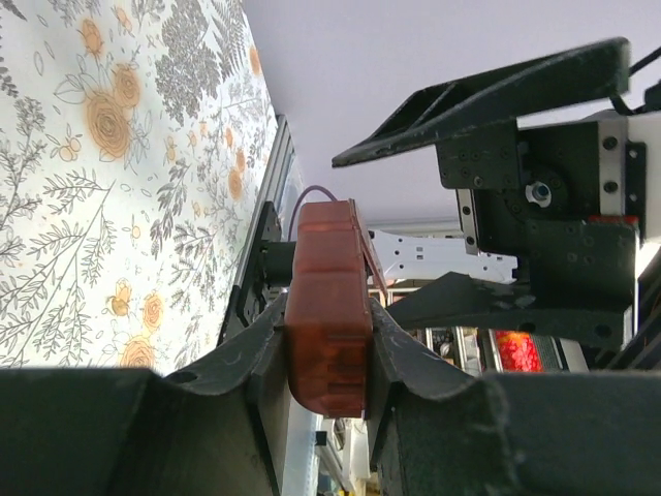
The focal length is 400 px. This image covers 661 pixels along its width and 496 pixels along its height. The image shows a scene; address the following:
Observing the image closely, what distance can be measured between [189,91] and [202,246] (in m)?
0.153

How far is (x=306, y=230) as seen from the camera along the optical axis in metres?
0.148

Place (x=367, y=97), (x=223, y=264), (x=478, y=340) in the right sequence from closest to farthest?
1. (x=223, y=264)
2. (x=367, y=97)
3. (x=478, y=340)

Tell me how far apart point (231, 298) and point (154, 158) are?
19.2cm

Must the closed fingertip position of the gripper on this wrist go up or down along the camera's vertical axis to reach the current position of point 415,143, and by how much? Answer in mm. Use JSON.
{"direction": "up", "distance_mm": 68}

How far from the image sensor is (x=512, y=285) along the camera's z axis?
0.225m

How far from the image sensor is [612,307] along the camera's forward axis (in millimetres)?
190

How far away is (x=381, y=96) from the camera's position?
0.697 meters

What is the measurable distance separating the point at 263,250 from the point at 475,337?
3920 millimetres

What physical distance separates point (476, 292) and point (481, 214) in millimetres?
50

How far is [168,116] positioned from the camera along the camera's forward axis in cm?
35.4

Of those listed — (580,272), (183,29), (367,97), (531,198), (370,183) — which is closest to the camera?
(580,272)

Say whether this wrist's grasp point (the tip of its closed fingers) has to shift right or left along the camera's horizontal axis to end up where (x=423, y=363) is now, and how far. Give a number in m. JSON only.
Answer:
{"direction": "right", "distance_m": 0.021}

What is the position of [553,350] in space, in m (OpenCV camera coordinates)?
(2.276, 1.020, 4.112)

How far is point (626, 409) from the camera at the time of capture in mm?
33

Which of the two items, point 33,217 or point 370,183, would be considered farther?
point 370,183

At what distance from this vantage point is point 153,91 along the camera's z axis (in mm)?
331

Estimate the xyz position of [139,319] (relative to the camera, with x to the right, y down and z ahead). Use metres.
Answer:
(-0.144, 0.051, 0.300)

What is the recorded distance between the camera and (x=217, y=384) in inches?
2.66

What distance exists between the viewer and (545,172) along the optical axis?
0.688 feet

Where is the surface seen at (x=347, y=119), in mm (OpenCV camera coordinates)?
(28, -242, 736)

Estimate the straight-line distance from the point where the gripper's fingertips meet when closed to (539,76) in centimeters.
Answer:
12.8

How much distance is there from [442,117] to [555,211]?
86 mm

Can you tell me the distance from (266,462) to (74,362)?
0.212 metres

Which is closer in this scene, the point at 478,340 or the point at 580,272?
the point at 580,272

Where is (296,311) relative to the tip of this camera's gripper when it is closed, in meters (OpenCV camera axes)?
(-0.007, -0.003, -0.042)

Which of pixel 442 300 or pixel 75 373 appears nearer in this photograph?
pixel 75 373
